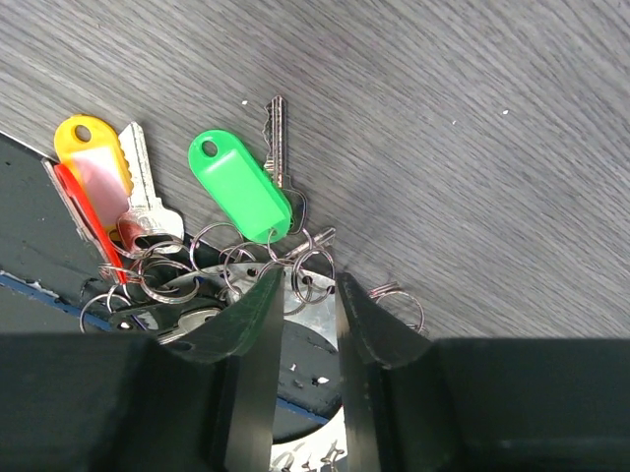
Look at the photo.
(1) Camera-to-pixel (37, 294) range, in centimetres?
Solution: As far as I can tell, pixel (37, 294) is 16.6 cm from the camera.
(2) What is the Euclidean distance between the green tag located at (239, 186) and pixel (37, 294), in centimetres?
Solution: As the crow flies, the green tag located at (239, 186) to pixel (37, 294) is 10.5 cm.
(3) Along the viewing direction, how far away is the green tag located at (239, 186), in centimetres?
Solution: The distance between the lens and the green tag located at (239, 186) is 14.3 cm.
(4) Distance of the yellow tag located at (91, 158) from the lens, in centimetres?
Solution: In camera coordinates, the yellow tag located at (91, 158) has a depth of 13.8 cm.
